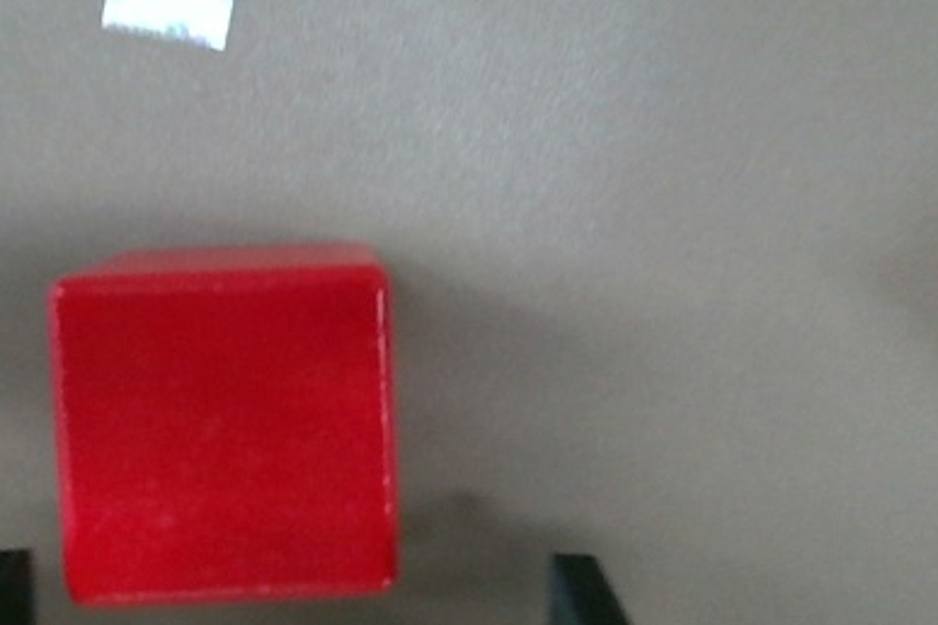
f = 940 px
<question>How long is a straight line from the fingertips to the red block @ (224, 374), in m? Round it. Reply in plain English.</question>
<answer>From the fingertips, the distance to the red block @ (224, 374) comes to 0.05 meters.</answer>
